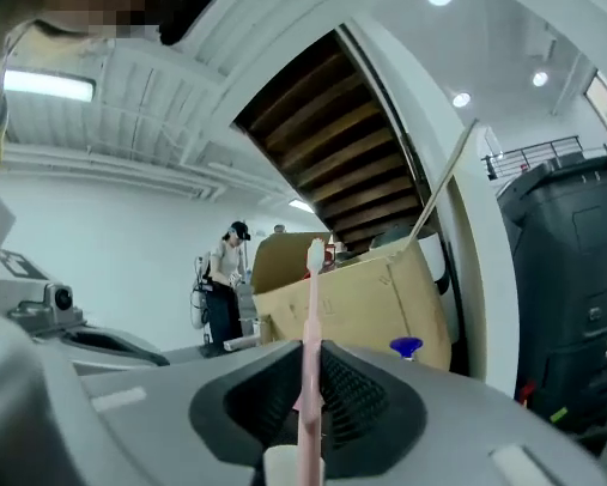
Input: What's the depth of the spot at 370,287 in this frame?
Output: 12.1 in
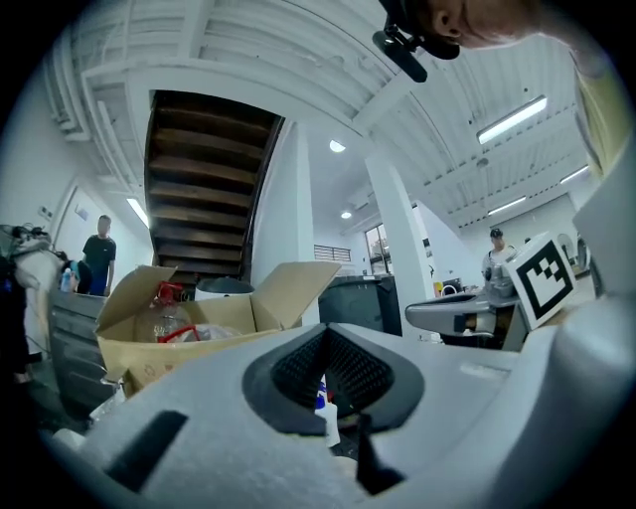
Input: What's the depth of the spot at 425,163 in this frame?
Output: 70.7 in
